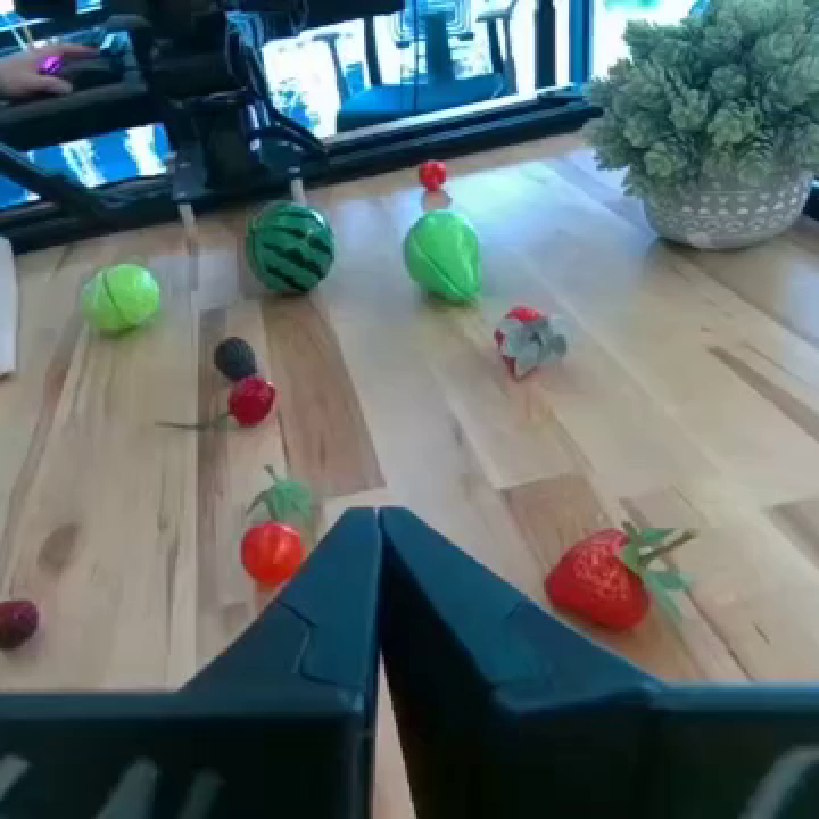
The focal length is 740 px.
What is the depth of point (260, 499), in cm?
33.9
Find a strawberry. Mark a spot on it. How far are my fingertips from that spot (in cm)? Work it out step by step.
Where the fingertips would meet: at (386, 537), depth ≈ 10.9 cm
Strawberry: at (601, 583), depth ≈ 24.4 cm
Forward = object depth − fingertip depth = 24.4 − 10.9 = 13.5 cm
Right of the fingertips ≈ 8.5 cm
Down from the fingertips ≈ 3.8 cm
Straight-line distance = √(forward² + right² + down²) = √(13.5² + 8.5² + 3.8²) = 16.4 cm
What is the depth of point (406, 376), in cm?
40.5
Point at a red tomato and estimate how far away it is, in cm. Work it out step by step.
Pixel: (271, 547)
Opposite edges: (273, 522), (273, 583)
Size in the image = 583 − 522 = 61 px
Actual size ≈ 2.4 cm
Depth = focal length × actual size / size in the image = 740 × 2.4 / 61 = 29.1 cm
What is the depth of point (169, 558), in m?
0.320
